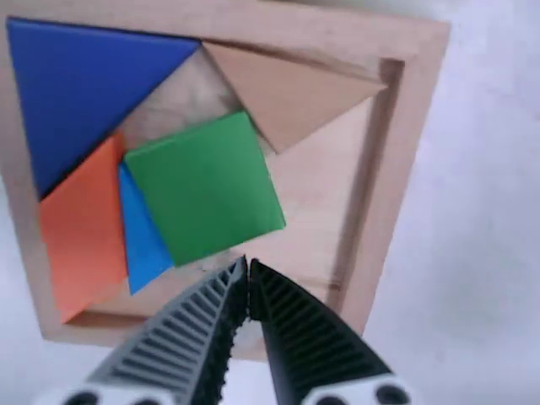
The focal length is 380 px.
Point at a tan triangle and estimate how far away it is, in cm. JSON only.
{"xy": [290, 94], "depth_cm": 9.9}
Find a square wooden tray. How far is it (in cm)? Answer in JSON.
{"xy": [404, 152], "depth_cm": 10.8}
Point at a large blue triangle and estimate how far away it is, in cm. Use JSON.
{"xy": [85, 94], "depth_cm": 10.1}
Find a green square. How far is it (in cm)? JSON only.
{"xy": [207, 185], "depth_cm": 10.9}
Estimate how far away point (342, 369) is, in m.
0.086
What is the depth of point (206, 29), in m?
0.095
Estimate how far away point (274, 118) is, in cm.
10.3
